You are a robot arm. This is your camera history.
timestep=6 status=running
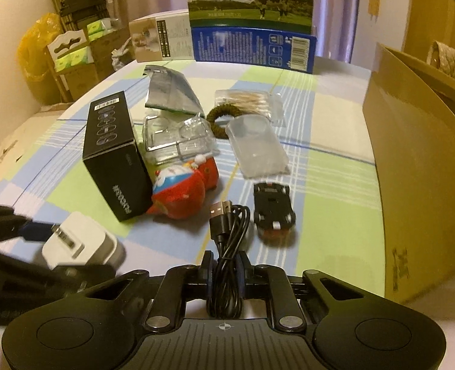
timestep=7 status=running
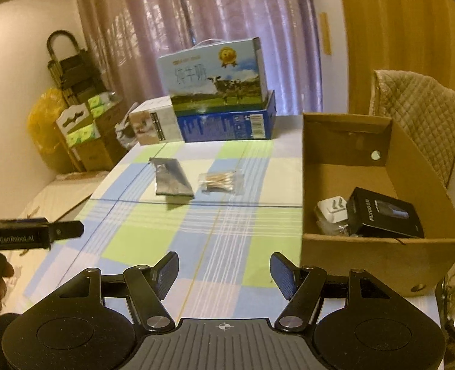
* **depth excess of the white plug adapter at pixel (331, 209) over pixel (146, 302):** 28.4 centimeters
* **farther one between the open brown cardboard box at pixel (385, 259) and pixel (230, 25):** pixel (230, 25)
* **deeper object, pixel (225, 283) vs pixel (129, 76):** pixel (129, 76)
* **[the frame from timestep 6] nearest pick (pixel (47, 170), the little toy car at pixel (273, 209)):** the little toy car at pixel (273, 209)
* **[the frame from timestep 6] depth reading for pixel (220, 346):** 4.6 centimeters
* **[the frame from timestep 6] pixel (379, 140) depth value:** 23.6 centimeters
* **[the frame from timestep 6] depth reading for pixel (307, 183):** 22.5 centimeters
